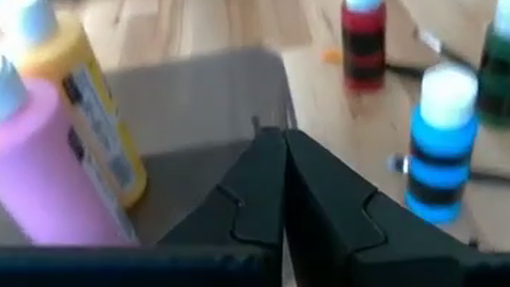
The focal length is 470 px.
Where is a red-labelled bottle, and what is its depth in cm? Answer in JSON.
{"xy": [362, 8], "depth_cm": 34.7}
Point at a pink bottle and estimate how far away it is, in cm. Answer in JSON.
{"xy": [15, 139], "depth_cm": 20.3}
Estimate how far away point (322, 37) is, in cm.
46.2
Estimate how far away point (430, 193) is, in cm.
27.6
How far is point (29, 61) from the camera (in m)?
0.252
